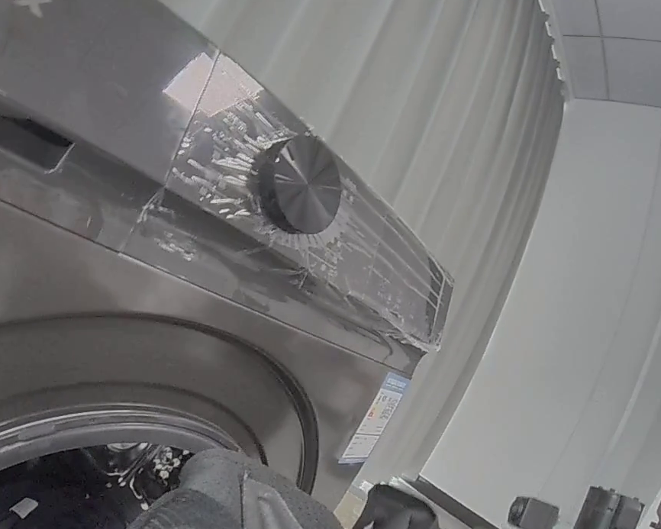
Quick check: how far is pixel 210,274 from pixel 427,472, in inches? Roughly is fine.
103
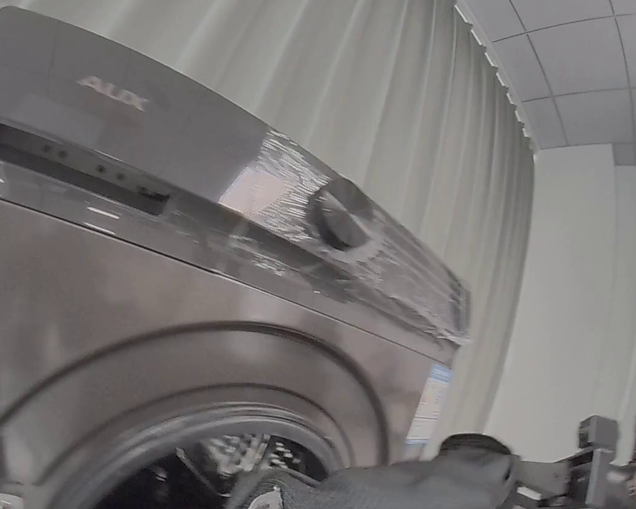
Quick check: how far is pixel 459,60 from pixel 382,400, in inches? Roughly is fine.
80
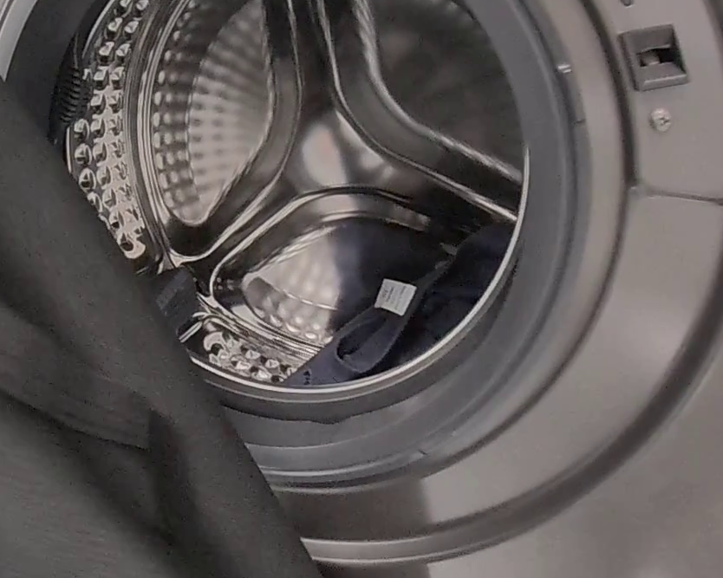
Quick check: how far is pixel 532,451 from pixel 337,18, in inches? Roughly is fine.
16
